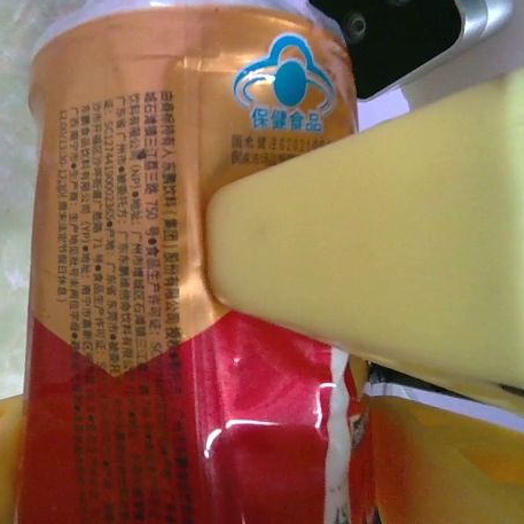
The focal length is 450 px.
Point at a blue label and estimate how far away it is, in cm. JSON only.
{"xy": [291, 76], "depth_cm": 6.9}
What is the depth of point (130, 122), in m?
0.07
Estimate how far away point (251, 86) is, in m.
0.07
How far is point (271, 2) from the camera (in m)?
0.07
